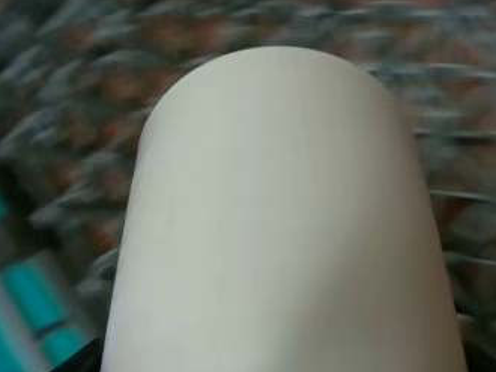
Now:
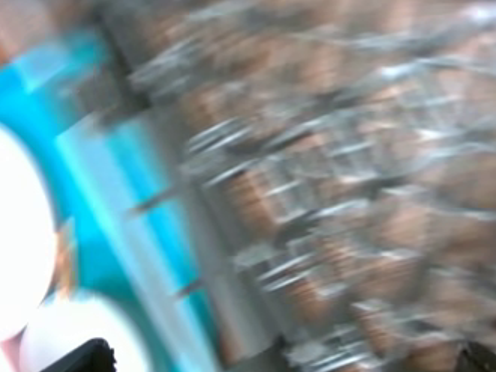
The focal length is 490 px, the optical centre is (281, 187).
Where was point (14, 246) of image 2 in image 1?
out of view
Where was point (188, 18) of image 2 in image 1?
[79, 166]
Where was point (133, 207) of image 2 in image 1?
[27, 335]
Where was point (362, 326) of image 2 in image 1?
out of view
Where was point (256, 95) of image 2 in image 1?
hidden
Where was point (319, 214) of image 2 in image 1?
hidden
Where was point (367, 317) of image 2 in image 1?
out of view
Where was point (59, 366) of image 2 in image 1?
on the gripper
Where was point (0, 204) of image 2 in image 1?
out of view
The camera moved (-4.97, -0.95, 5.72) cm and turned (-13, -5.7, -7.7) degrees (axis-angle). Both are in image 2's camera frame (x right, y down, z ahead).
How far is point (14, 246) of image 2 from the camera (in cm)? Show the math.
In image 1: out of view, so can't triangulate
Depth by eye ≈ 43.9 cm
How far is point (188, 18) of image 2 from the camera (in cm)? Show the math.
In image 1: (79, 166)
Lens distortion: small
With the camera's turn undone = (79, 166) rotated by (13, 5.7, 7.7) degrees = (139, 30)
Disparity in x = 139 - 188 = -49 px
Pixels from centre = 139 - 281 = -142 px
Depth = (focal length * move right - pixels from centre * move ahead) / disparity = (490 * (-4.97) - (-142) * 5.72) / (-49) = (-2435.3 - (-812.24)) / (-49) = -1623.06 / (-49) = 33.1 cm
